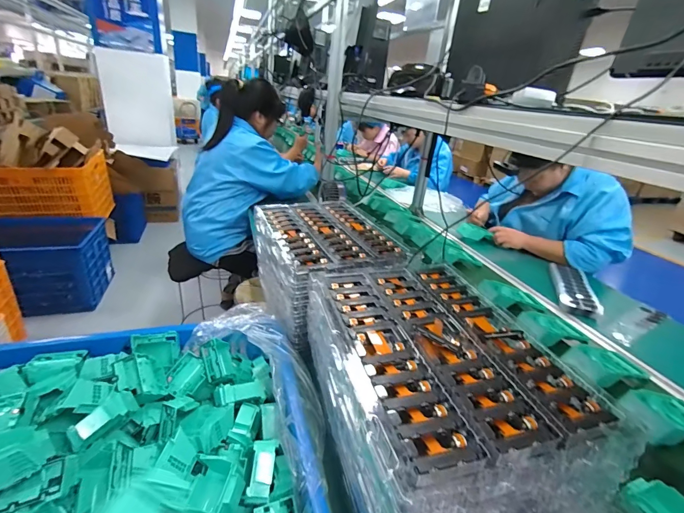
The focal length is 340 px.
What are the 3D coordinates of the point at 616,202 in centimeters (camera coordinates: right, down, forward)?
(99.1, -19.5, 122.8)

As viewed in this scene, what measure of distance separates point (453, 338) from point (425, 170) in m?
1.25

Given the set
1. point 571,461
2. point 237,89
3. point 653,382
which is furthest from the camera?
point 237,89

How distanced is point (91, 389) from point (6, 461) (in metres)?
0.11

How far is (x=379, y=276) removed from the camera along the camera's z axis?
613mm

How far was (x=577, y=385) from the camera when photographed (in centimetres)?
39.7

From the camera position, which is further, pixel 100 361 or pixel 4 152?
pixel 4 152

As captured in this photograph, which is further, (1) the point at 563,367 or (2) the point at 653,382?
(2) the point at 653,382

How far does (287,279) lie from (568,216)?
3.840 ft

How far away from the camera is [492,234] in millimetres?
1403

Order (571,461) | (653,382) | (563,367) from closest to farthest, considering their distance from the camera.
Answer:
(571,461), (563,367), (653,382)

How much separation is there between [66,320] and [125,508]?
7.767 ft

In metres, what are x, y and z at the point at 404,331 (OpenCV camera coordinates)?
(0.086, 0.104, 0.470)

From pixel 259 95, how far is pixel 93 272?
1.39m

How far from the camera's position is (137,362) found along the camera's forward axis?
569 mm

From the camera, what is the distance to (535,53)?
2.711 feet

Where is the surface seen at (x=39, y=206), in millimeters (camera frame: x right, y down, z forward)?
(-1836, -306, 2034)

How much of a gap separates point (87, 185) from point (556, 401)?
2538 mm

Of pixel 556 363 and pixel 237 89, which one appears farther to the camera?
pixel 237 89

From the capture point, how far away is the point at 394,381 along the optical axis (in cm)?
39.2

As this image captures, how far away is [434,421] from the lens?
347 millimetres

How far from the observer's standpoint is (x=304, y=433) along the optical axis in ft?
1.59

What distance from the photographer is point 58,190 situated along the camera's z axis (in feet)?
6.79
